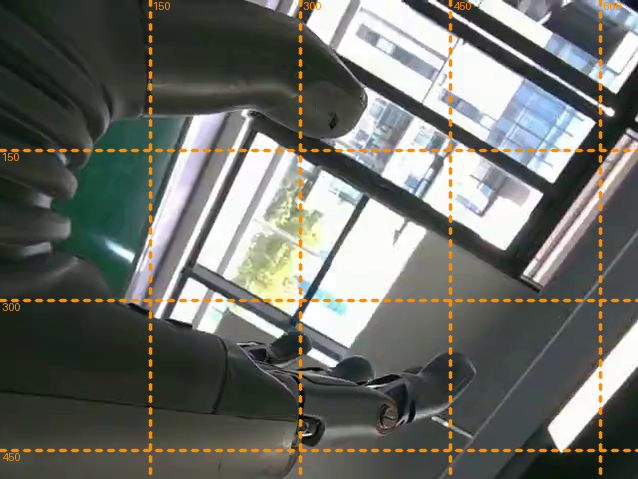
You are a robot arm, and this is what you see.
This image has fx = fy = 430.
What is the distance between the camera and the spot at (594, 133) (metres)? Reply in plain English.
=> The camera sees the spot at (594, 133) at a depth of 2.78 m.
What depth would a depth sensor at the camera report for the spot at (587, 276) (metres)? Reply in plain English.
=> The spot at (587, 276) sits 2.90 m from the camera.
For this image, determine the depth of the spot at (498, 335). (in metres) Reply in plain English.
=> The scene depth at the spot at (498, 335) is 3.09 m.
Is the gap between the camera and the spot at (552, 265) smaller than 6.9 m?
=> yes
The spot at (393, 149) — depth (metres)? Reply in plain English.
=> The camera is separated from the spot at (393, 149) by 3.10 m.
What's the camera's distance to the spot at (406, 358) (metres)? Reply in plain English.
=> The estimated depth of the spot at (406, 358) from the camera is 3.26 m.
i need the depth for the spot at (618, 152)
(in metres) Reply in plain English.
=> The depth of the spot at (618, 152) is 2.80 m.
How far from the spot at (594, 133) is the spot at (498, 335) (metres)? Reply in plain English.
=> distance from the spot at (498, 335) to the spot at (594, 133) is roughly 1.58 m
